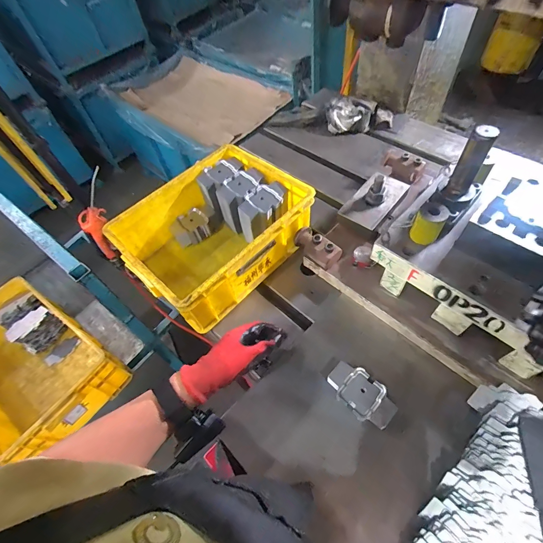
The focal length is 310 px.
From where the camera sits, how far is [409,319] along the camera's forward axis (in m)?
0.55

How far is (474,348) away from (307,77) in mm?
2079

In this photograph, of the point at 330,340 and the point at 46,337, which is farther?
the point at 46,337

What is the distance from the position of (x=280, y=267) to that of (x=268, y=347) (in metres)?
0.23

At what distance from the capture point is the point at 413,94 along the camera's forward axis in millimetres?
966

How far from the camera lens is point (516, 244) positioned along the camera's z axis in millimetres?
428

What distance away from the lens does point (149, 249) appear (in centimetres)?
70.7

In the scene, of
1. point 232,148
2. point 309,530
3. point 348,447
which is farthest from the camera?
point 232,148

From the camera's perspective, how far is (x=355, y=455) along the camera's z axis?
461 millimetres

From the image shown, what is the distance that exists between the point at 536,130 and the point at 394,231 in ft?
5.24

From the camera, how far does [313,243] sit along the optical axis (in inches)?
23.90

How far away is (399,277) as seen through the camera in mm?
522

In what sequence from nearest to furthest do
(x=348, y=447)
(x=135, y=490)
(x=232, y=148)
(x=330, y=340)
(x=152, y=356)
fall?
(x=135, y=490) < (x=348, y=447) < (x=330, y=340) < (x=232, y=148) < (x=152, y=356)

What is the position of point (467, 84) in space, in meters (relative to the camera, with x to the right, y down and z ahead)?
(1.015, -0.969, 1.595)

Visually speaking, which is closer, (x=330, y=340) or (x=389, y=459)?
(x=389, y=459)

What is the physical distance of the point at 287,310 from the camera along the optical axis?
59.3 cm

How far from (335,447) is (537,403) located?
29.7 centimetres

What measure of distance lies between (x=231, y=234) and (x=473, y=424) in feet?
1.83

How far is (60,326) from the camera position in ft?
4.16

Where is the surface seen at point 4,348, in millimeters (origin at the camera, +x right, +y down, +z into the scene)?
(-1234, 357, 1427)

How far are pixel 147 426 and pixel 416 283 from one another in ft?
1.48

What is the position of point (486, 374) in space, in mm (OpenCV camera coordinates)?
(344, 164, 493)

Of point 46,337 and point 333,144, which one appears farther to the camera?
point 46,337
